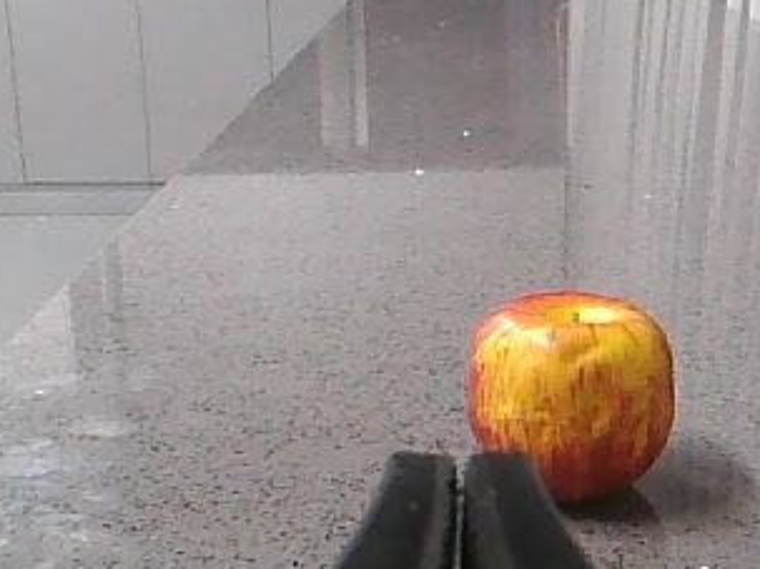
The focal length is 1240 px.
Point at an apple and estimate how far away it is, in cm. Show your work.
Pixel: (570, 394)
Edge pixels: (571, 292), (571, 502)
Size in pixels = 502 - 292 = 210 px
Real size ≈ 7.3 cm
Depth = focal length × real size / size in pixels = 1240 × 7.3 / 210 = 43.1 cm
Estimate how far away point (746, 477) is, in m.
0.439
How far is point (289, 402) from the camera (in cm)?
51.0
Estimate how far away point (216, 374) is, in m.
0.542
